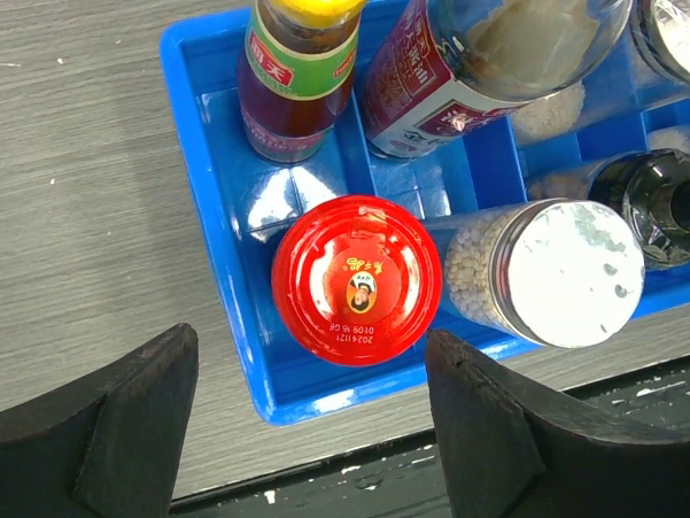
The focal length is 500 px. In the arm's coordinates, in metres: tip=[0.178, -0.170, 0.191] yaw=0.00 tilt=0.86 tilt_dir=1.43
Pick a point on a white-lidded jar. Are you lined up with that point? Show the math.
White-lidded jar: pixel (542, 257)
Spot straight below the gripper: (294, 323)
Error right in the picture ~ 0.090 m
Error up in the picture ~ 0.024 m
Picture right, in the arm's axes = (cos(yaw), sin(yaw)) = (cos(0.00), sin(0.00)) = (1.000, 0.000)
Picture up, in the arm's axes = (-sin(yaw), cos(yaw)) = (0.000, 1.000)
Move = error right * picture right + error up * picture up = 0.090 * (1.000, 0.000) + 0.024 * (0.000, 1.000) = (0.090, 0.024) m
New position = tip + move = (0.178, -0.170) + (0.090, 0.024) = (0.268, -0.146) m
Length of the move = sqrt(0.090**2 + 0.024**2) = 0.093 m
Lined up (within 0.02 m)? 0.093 >= 0.02, so no
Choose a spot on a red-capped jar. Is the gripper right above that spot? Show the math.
Red-capped jar: pixel (356, 275)
Spot straight below the gripper: (294, 323)
Error right in the picture ~ 0.023 m
Error up in the picture ~ 0.018 m
Picture right, in the arm's axes = (cos(yaw), sin(yaw)) = (cos(0.00), sin(0.00)) = (1.000, 0.000)
Picture up, in the arm's axes = (-sin(yaw), cos(yaw)) = (0.000, 1.000)
Move = error right * picture right + error up * picture up = 0.023 * (1.000, 0.000) + 0.018 * (0.000, 1.000) = (0.023, 0.018) m
New position = tip + move = (0.178, -0.170) + (0.023, 0.018) = (0.201, -0.152) m
Length of the move = sqrt(0.023**2 + 0.018**2) = 0.029 m
Lined up (within 0.02 m)? 0.029 >= 0.02, so no
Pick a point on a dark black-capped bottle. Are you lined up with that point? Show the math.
Dark black-capped bottle: pixel (677, 201)
Spot straight below the gripper: (294, 323)
Error right in the picture ~ 0.172 m
Error up in the picture ~ 0.050 m
Picture right, in the arm's axes = (cos(yaw), sin(yaw)) = (cos(0.00), sin(0.00)) = (1.000, 0.000)
Picture up, in the arm's axes = (-sin(yaw), cos(yaw)) = (0.000, 1.000)
Move = error right * picture right + error up * picture up = 0.172 * (1.000, 0.000) + 0.050 * (0.000, 1.000) = (0.172, 0.050) m
New position = tip + move = (0.178, -0.170) + (0.172, 0.050) = (0.350, -0.120) m
Length of the move = sqrt(0.172**2 + 0.050**2) = 0.179 m
Lined up (within 0.02 m)? 0.179 >= 0.02, so no
